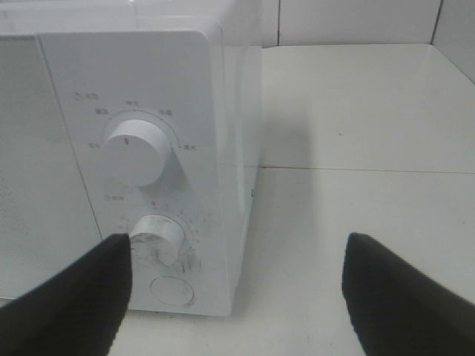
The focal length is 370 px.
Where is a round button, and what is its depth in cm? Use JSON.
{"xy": [137, 147], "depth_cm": 20.7}
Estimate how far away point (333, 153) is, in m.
0.555
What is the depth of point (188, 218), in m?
0.255
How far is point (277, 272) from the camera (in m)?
0.372
